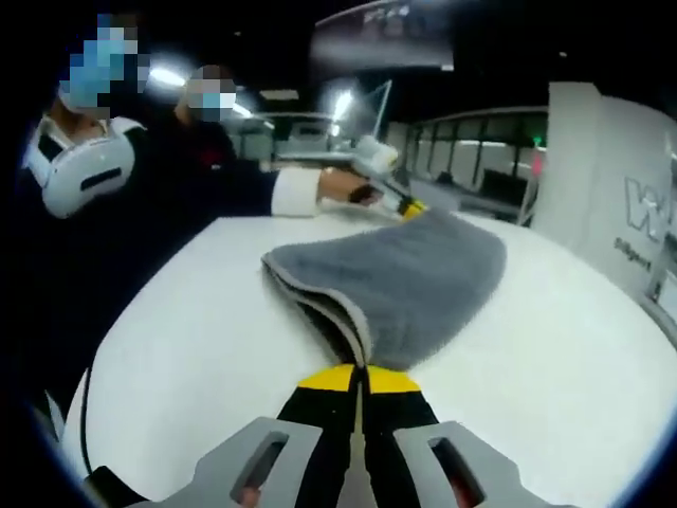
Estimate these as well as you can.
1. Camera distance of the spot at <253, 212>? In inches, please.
Depth: 14.2 inches.
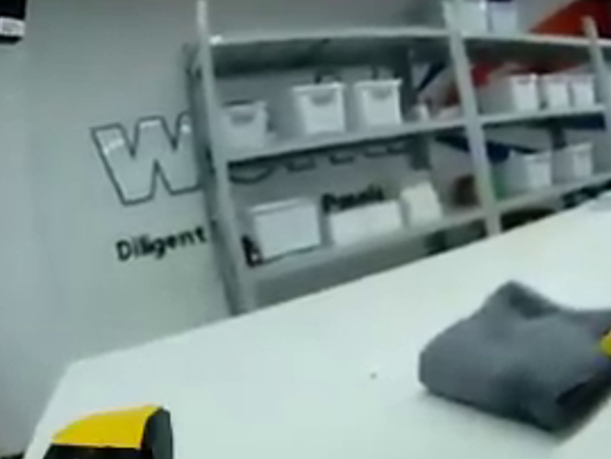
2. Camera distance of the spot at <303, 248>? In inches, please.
Depth: 102.3 inches.
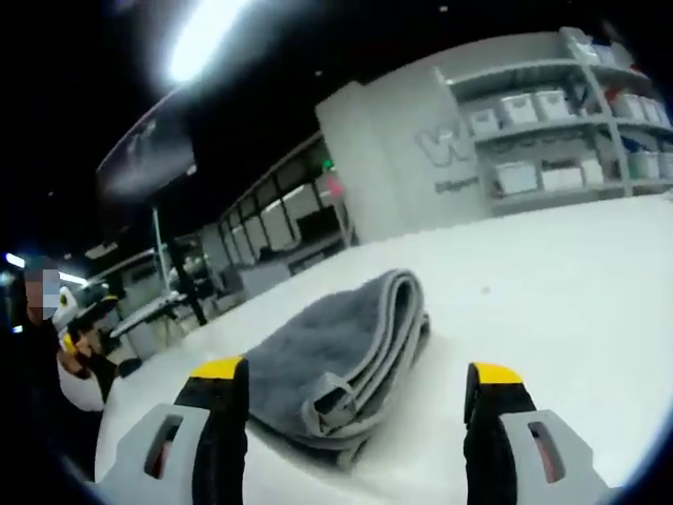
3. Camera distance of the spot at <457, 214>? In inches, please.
Depth: 88.8 inches.
